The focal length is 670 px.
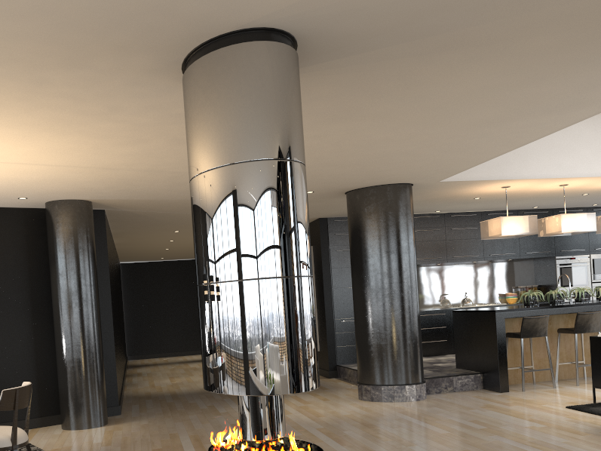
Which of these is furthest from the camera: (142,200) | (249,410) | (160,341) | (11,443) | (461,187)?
(160,341)

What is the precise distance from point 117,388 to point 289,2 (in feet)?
21.8

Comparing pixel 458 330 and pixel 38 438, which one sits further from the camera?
pixel 458 330

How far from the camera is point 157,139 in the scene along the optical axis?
5.47 m

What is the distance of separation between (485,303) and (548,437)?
7036mm

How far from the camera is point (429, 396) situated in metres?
8.53

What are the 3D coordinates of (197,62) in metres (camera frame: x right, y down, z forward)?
(-0.55, -0.85, 3.65)

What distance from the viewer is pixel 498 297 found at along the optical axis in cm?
1281

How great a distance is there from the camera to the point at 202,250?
361 centimetres

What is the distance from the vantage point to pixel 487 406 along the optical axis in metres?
7.51

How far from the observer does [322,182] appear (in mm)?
8059

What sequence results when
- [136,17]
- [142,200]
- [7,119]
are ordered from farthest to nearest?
1. [142,200]
2. [7,119]
3. [136,17]

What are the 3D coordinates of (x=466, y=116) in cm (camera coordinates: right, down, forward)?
(132, -85, 552)

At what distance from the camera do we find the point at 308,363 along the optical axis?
11.0ft

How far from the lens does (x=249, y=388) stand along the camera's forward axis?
3.31 metres

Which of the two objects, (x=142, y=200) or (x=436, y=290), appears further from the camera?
(x=436, y=290)

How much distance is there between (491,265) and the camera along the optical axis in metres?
12.8

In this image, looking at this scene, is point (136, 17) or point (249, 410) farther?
point (249, 410)

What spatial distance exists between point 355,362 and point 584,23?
8.23 metres

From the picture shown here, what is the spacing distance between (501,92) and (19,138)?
357cm

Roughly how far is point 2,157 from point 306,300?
3521 mm

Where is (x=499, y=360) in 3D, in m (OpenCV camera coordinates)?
(2.56, 1.74, 8.50)

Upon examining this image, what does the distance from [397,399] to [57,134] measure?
522cm
